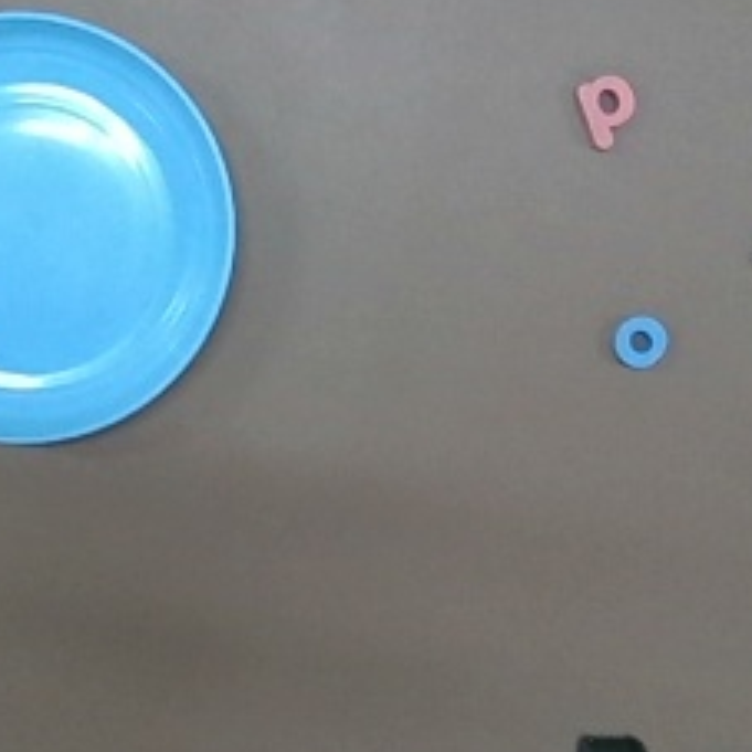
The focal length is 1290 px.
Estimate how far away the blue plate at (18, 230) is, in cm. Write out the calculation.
Physical size: about 19.7 cm
Opposite edges: (19, 14), (19, 442)
Apparent size = 442 - 14 = 428 px
Depth = focal length * physical size / apparent size = 1290 * 19.7 / 428 = 59.4 cm
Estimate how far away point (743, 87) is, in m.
0.610
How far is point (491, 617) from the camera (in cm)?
62.8
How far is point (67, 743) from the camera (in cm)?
62.9
